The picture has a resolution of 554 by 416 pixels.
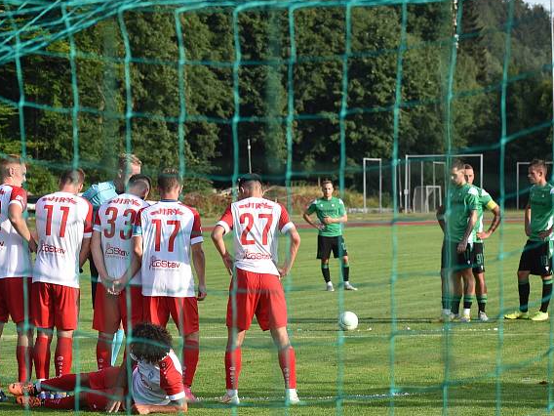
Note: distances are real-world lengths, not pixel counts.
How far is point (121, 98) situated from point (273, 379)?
63.3 meters

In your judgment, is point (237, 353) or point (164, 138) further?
point (164, 138)

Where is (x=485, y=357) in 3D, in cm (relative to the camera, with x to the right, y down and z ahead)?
(181, 130, 1668)

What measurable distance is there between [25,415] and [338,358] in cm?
446

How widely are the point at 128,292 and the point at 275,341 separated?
3.71 feet

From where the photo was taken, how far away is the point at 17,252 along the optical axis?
46.1ft

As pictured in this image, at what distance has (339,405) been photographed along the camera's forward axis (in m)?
12.9

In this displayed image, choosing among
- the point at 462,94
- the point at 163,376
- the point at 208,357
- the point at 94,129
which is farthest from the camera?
the point at 94,129

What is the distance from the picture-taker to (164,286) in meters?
13.8

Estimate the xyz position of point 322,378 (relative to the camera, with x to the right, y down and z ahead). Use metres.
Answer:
(0.36, 1.35, 15.27)

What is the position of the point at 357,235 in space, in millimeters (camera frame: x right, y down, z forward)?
(2420, 836, 57795)

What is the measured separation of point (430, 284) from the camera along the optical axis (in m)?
30.0

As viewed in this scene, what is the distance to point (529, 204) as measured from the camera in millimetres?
21809

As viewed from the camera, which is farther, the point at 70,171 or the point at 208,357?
the point at 208,357

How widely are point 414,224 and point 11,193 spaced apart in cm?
6241

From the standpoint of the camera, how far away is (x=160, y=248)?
1375 cm

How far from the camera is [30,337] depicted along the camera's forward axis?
48.6 feet

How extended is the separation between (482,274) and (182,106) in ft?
32.9

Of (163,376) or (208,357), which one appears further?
(208,357)

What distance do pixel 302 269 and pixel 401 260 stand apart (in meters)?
3.18

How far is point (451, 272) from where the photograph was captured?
69.9 ft

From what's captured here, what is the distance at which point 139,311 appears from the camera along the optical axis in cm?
1403

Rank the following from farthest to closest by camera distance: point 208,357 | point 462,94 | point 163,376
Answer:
point 208,357, point 163,376, point 462,94
